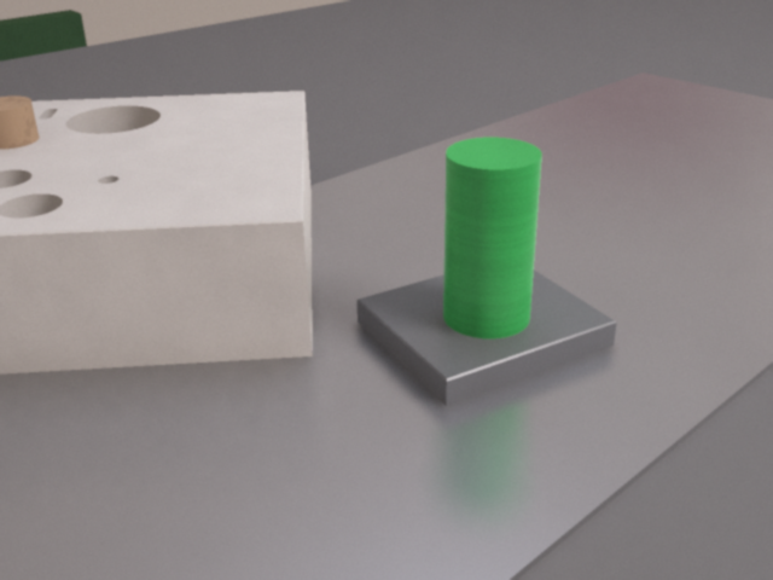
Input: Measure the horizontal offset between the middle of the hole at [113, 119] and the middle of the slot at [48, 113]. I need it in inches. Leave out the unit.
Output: 1.2
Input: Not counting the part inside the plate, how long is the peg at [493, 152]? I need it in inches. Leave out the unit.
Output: 2.1
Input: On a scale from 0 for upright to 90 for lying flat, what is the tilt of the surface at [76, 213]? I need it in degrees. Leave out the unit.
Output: 90
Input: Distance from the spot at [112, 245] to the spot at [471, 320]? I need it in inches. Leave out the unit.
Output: 4.2
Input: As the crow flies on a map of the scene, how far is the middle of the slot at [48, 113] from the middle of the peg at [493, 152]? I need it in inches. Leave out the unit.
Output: 7.6
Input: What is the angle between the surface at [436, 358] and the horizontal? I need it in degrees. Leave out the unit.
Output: 1
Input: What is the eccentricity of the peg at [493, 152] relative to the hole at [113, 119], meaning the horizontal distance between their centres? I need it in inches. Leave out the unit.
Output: 6.4
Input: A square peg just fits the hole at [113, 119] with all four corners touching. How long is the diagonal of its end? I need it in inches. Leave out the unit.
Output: 1.4
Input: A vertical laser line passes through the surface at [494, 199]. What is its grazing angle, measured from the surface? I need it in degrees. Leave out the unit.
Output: 0
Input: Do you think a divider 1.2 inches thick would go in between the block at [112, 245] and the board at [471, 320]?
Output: no
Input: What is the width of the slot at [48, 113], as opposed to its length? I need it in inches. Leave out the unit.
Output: 0.2
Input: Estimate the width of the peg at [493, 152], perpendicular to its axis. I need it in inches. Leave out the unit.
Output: 1.1
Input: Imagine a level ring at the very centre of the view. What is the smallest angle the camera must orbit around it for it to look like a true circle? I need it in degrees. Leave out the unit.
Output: 61
